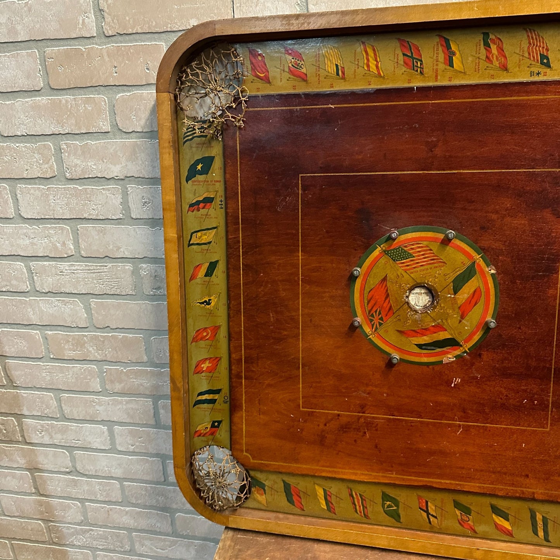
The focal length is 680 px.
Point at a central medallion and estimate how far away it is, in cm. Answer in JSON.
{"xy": [424, 294], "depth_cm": 98.9}
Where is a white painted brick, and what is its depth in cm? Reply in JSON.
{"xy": [104, 65], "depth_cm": 107.7}
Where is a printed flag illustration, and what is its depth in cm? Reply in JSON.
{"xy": [467, 290], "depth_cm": 97.2}
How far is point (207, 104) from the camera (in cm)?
99.8
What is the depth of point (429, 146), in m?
0.941
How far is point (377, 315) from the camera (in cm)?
100.1
